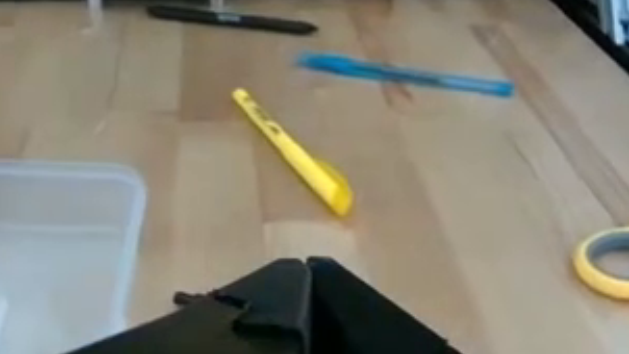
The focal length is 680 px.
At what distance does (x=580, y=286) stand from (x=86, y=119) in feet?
0.980

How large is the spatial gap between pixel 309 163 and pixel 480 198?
9.7cm

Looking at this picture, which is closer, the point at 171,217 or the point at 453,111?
the point at 171,217

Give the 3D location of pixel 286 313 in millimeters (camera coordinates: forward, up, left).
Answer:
(83, -17, 4)

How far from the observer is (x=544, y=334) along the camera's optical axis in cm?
31.7

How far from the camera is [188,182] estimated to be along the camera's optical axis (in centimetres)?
38.1

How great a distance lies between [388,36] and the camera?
0.547 metres

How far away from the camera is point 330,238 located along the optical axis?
1.163 feet

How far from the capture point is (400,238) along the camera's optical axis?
36.0cm

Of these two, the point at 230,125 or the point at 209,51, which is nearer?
the point at 230,125

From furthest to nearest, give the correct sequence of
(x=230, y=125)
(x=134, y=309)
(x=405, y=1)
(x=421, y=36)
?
(x=405, y=1) → (x=421, y=36) → (x=230, y=125) → (x=134, y=309)

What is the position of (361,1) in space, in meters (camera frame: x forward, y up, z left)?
(0.601, 0.154, -0.039)

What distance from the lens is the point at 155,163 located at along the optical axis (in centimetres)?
39.2

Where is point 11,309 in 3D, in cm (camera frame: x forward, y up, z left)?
(29.0, -6.0, 13.7)

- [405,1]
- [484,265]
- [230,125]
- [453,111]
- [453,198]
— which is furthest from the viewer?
[405,1]

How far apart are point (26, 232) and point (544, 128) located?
324mm

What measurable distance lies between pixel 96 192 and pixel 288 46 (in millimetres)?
243

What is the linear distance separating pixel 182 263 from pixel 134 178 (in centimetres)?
4.8

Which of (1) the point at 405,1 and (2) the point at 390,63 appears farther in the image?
(1) the point at 405,1

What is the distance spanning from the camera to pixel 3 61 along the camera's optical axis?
18.77 inches

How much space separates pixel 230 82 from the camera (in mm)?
474

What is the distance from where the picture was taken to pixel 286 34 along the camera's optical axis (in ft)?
1.771

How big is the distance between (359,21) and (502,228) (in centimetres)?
25.5
